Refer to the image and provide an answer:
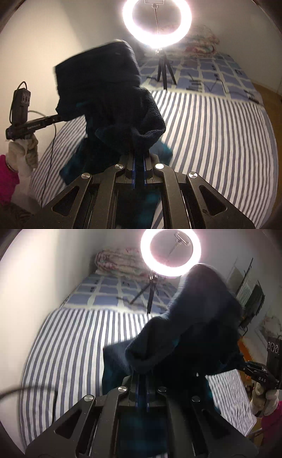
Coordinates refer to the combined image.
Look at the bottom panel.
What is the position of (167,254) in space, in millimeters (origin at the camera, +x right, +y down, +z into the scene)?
(124, -406, 377)

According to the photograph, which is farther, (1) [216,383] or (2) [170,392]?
(1) [216,383]

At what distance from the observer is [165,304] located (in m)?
0.759

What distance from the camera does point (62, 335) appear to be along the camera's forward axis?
28.5cm

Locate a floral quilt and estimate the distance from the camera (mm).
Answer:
(114, 262), 774 mm

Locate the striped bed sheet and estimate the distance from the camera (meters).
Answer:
(70, 352), 0.260 meters

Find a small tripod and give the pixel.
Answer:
[151, 293]

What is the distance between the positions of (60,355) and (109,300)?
15.53 inches

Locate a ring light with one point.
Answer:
[171,252]

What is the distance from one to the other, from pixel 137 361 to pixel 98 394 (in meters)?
0.187

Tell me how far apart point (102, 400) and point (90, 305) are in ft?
1.600

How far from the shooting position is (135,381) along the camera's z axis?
0.300 feet

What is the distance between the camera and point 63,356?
0.241 m

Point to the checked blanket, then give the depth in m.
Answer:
[109,292], 0.604 m

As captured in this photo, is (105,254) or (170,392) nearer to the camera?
(170,392)

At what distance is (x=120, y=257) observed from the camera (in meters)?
0.749

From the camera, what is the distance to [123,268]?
0.822 m

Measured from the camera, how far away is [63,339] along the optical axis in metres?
0.277

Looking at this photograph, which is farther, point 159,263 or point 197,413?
point 159,263

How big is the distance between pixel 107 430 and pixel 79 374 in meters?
0.236

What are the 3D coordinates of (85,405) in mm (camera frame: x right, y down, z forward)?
(-38, 44, 58)

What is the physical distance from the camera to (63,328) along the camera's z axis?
30.8 cm
